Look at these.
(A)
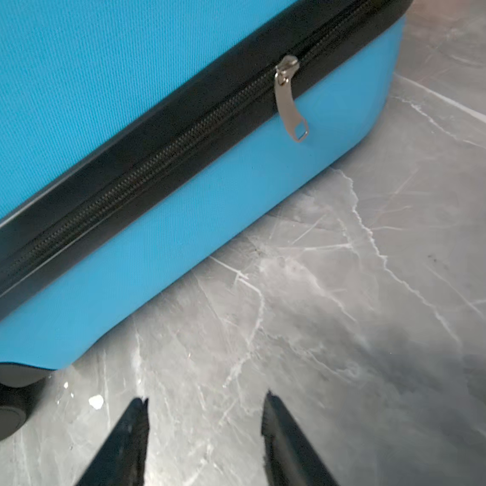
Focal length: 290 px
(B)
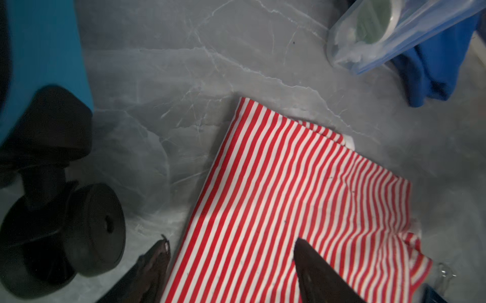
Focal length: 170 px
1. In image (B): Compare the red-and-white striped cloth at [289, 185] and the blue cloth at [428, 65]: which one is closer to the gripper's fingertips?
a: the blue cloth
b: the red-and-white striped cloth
b
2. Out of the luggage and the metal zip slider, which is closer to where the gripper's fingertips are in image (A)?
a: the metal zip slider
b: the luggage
b
